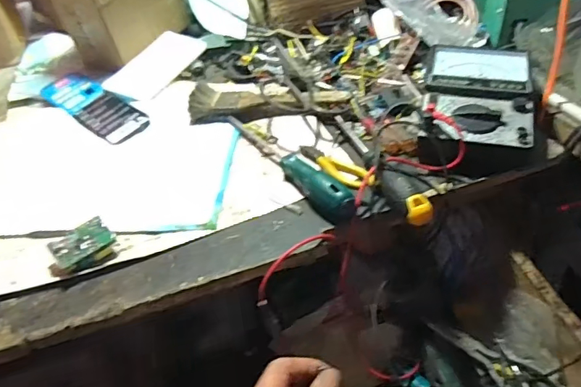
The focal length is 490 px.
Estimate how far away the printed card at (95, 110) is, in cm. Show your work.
Edge pixels: (56, 80), (137, 133)
Actual size ≈ 12.1 cm
Size in pixels = √((137 − 56)² + (133 − 80)²) = 97 px
Depth = focal length × actual size ÷ size in pixels = 490 × 12.1 ÷ 97 = 61.1 cm
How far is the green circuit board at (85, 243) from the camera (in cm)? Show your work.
Edge pixels: (49, 268), (115, 234)
Actual size ≈ 6.5 cm
Size in pixels = √((115 − 49)² + (268 − 234)²) = 74 px
Depth = focal length × actual size ÷ size in pixels = 490 × 6.5 ÷ 74 = 43.0 cm
